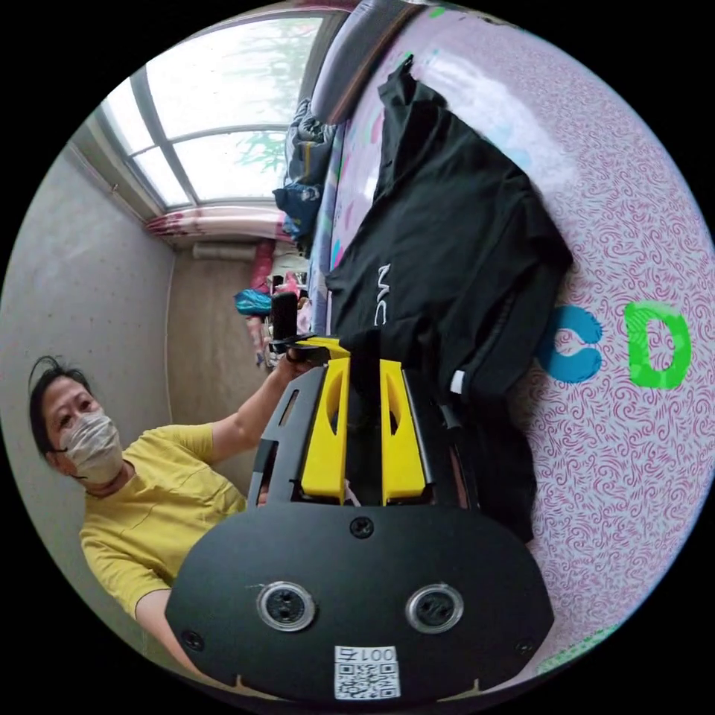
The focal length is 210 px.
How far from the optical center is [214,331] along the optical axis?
7.850 ft

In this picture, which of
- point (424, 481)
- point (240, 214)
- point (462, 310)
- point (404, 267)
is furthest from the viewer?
point (240, 214)

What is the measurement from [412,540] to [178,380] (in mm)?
3392

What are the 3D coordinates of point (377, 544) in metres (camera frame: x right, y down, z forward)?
(0.004, 0.044, 0.040)

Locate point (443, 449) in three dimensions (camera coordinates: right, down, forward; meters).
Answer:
(0.031, 0.031, 0.070)

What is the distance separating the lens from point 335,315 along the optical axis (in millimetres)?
625

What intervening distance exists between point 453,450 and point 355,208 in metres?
0.65

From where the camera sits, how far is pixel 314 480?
61mm

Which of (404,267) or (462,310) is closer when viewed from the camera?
(462,310)

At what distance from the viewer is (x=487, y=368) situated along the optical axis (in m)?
0.13

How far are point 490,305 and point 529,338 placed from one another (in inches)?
1.46

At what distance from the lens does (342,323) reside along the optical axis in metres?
0.55

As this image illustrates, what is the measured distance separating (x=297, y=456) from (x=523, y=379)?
0.449 ft

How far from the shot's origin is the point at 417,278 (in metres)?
0.22

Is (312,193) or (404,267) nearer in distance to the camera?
(404,267)

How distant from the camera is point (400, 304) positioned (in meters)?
0.25

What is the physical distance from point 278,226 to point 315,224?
1.06 meters

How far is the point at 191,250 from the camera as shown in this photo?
7.023ft

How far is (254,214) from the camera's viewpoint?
1668 millimetres

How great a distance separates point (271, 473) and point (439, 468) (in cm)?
6.0

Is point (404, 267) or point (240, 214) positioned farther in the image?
point (240, 214)

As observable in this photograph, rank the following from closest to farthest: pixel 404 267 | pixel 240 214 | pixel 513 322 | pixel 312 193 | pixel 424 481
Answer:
1. pixel 424 481
2. pixel 513 322
3. pixel 404 267
4. pixel 312 193
5. pixel 240 214

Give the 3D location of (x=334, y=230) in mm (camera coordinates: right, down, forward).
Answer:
(-109, -572, 773)
